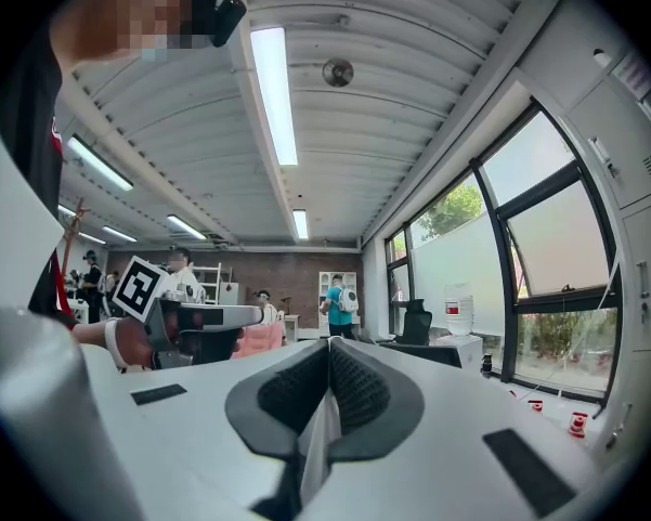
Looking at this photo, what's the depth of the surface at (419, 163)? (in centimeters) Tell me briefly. Along the camera's viewing axis, the surface at (419, 163) is 183.7 cm out.
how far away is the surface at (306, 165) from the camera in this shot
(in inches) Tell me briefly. The camera sees the surface at (306, 165) at a depth of 83.0 in.
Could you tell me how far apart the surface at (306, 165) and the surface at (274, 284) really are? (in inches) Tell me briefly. The distance of the surface at (306, 165) from the surface at (274, 284) is about 140.4 in.
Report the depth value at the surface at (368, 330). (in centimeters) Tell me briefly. In camera coordinates, the surface at (368, 330) has a depth of 430.3 cm.
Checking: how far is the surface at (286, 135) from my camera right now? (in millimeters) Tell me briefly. Seen from the camera, the surface at (286, 135) lies at a depth of 1241 mm.
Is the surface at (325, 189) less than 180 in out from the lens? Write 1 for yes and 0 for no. 1
